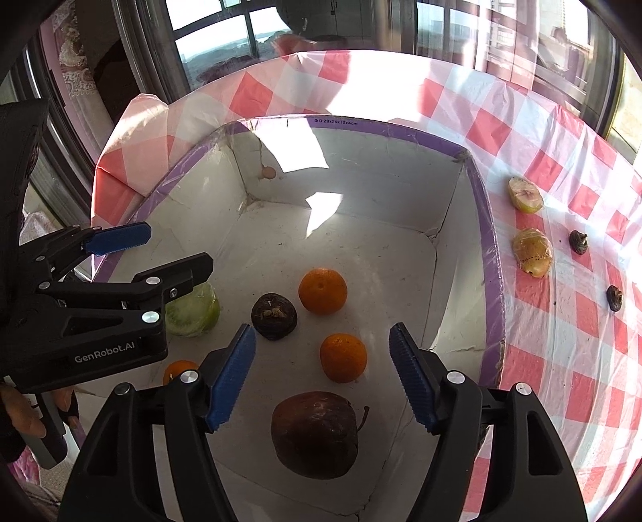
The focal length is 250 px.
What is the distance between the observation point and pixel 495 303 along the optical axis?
99 millimetres

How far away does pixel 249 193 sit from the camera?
0.298 metres

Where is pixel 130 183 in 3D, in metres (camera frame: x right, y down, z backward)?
(-0.161, -0.070, -0.152)

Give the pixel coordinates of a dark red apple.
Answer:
(314,433)

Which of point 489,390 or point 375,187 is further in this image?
point 375,187

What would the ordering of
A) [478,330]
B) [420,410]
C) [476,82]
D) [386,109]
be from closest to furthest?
[420,410] → [478,330] → [476,82] → [386,109]

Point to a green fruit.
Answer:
(193, 311)

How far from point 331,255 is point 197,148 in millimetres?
177

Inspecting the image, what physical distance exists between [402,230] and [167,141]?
0.841 ft

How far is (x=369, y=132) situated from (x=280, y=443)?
0.819ft

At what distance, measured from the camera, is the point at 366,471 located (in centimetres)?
14.5

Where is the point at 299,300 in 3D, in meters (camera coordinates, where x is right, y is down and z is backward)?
(-0.022, 0.032, -0.235)

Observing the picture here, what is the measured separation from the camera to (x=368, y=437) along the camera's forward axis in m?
0.162

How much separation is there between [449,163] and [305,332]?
7.65 inches

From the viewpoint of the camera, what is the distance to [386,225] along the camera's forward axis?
269 mm

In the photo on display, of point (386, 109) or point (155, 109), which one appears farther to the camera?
point (386, 109)

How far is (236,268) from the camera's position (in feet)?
0.858

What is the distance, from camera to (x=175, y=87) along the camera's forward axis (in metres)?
0.409

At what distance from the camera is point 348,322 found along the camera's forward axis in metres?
0.218

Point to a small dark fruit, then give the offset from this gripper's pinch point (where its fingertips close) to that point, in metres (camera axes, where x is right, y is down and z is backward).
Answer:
(274, 316), offset (-0.042, 0.006, -0.077)
